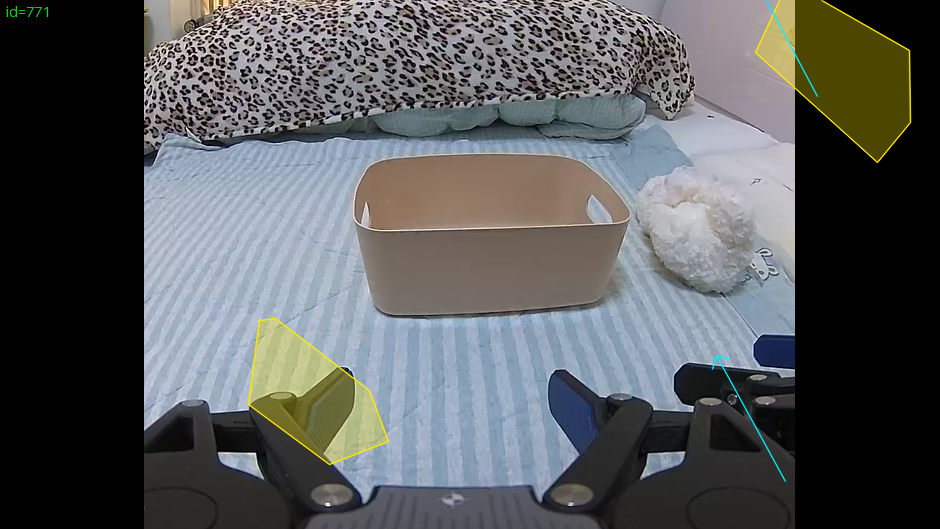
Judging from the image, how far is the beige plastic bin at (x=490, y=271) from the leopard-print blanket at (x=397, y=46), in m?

About 0.627 m

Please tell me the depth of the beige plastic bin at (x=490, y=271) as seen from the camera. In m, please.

About 0.400 m

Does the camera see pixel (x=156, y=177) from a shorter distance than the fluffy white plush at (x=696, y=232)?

No

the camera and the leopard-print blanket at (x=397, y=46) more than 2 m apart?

No

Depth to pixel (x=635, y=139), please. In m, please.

About 0.929 m

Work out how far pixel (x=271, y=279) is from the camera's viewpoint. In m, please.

About 0.465 m

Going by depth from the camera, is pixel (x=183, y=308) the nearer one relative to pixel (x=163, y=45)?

Yes

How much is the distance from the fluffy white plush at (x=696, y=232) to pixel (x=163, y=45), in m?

About 1.243 m

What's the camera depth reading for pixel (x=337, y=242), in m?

About 0.540 m

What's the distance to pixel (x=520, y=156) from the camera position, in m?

About 0.543 m

